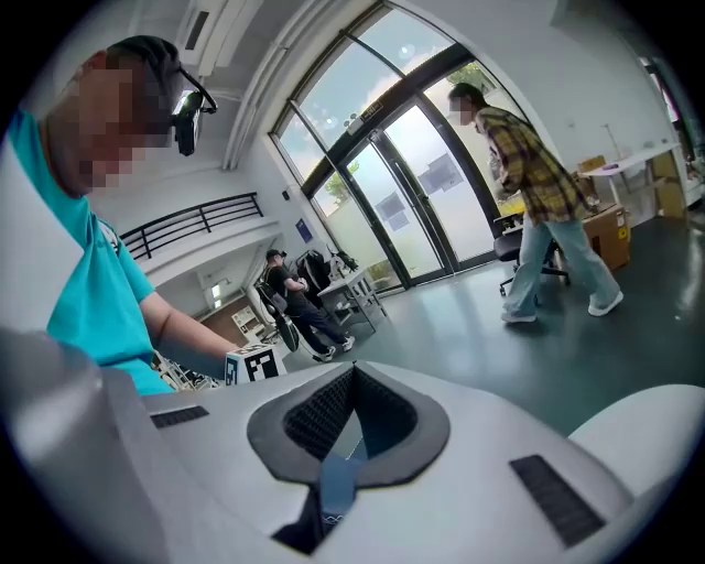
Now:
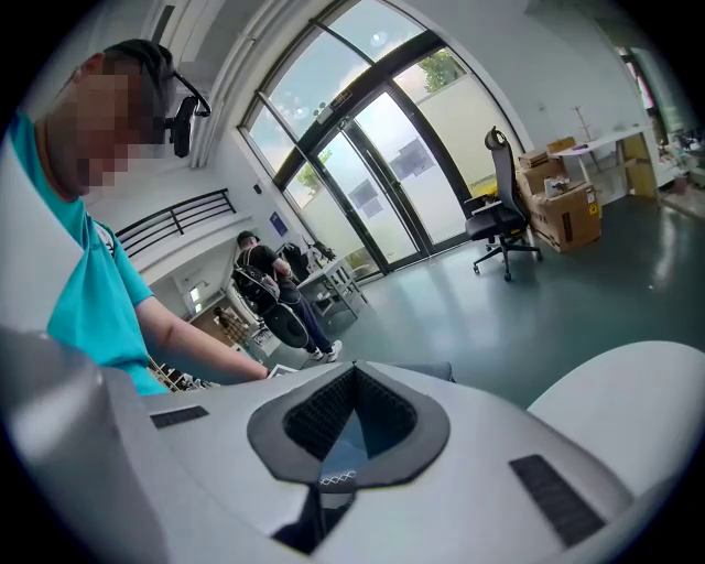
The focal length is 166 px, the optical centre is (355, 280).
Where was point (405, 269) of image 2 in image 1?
[428, 285]
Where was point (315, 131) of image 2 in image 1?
[345, 142]
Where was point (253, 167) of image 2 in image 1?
[283, 174]
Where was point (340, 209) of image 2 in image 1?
[366, 220]
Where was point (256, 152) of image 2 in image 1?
[285, 159]
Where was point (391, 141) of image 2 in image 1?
[420, 155]
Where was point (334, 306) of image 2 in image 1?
[352, 317]
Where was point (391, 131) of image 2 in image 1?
[421, 145]
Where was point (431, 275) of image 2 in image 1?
[454, 293]
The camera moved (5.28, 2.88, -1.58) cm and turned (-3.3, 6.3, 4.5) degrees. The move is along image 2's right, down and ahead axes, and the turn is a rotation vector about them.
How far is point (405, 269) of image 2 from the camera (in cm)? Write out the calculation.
In image 1: (428, 285)
Lens distortion: small
With the camera's turn undone = (428, 285) rotated by (3.3, -6.3, -4.5) degrees = (407, 271)
Parallax in x = 407 - 405 = 2 px, too small to triangulate
Depth by eye: about 270.5 cm
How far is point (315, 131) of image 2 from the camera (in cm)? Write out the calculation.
In image 1: (345, 142)
Lens distortion: too large to triangulate
Depth by eye: about 209.7 cm
